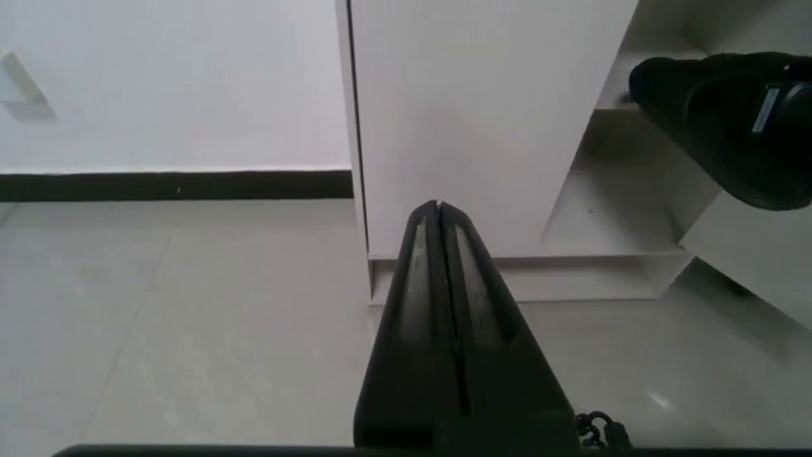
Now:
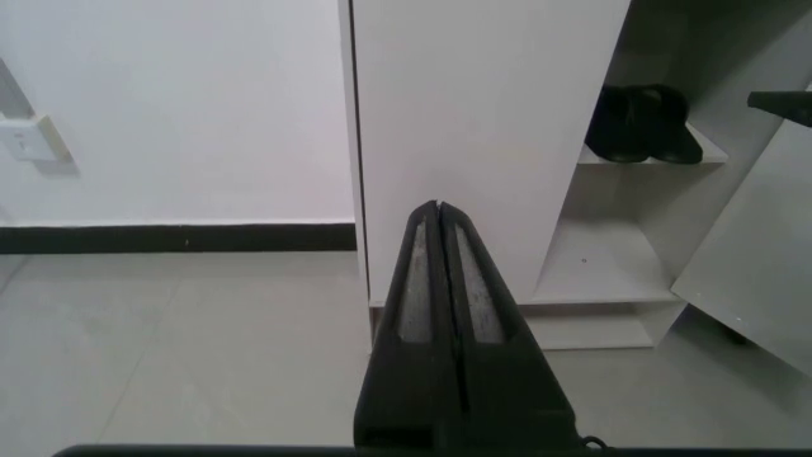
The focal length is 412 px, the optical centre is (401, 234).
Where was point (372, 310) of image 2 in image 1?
[371, 263]
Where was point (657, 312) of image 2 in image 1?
[662, 265]
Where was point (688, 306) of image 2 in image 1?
[695, 259]
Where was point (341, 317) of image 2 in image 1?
[340, 268]
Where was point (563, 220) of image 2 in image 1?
[571, 168]
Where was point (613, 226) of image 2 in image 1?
[623, 176]
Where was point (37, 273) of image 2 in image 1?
[25, 223]
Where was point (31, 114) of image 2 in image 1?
out of view
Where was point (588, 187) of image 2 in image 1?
[599, 133]
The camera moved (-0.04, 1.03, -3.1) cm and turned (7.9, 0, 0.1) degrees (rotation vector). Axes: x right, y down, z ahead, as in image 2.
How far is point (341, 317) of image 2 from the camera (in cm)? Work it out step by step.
Match in image 1: (340, 268)
Lens distortion: small
Without the rotation = (340, 268) rotated by (-7.9, 0, -0.1) degrees = (339, 326)
Parallax in y = 326 − 317 = 9 px, too small to triangulate
Depth ≈ 81.5 cm
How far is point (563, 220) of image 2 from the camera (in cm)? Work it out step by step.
Match in image 1: (571, 168)
Lens distortion: small
Without the rotation = (571, 168) rotated by (-7.9, 0, -0.1) degrees = (569, 225)
Parallax in x = 569 − 563 = 6 px, too small to triangulate
Depth ≈ 81.0 cm
